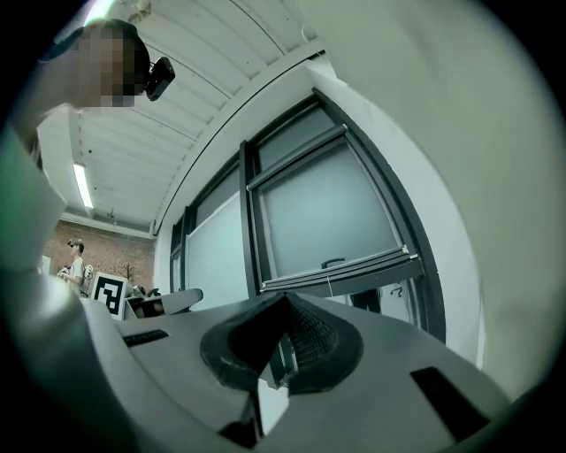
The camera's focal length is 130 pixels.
Prompt: Say the depth of the surface at 380,137. No need to be exact.
Response: Approximately 0.43 m

Prompt: Where along the depth axis is the rail at 340,271, counting from the camera? No need to be exact.
Response: Approximately 0.58 m

Prompt: What's the additional depth of the surface at 169,206 compared with the surface at 329,226? No need to be exact.
Response: Approximately 1.29 m

Prompt: How far does the surface at 271,122 lie from the point of view of this shot? No need to be exact.
Response: Approximately 1.20 m

